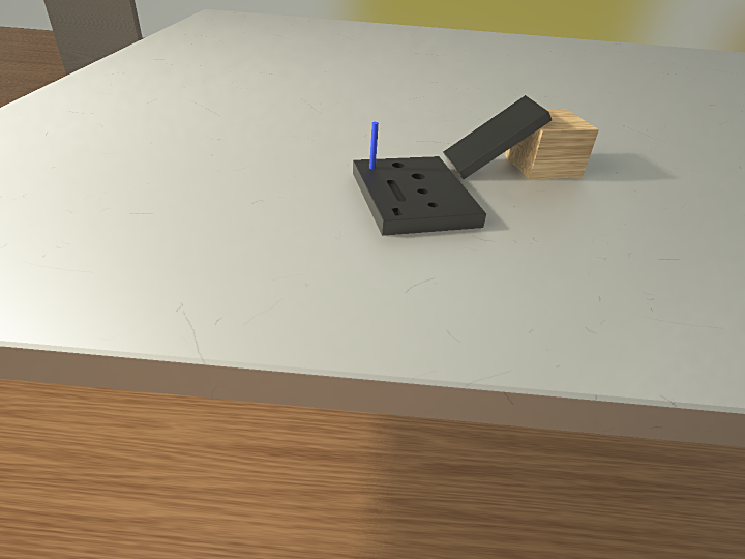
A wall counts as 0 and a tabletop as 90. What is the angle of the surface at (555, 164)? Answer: 0 degrees
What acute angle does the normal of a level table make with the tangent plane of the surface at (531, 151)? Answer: 1 degree
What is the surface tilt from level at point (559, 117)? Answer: 0 degrees
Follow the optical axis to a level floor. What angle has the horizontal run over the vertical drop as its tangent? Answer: 53 degrees
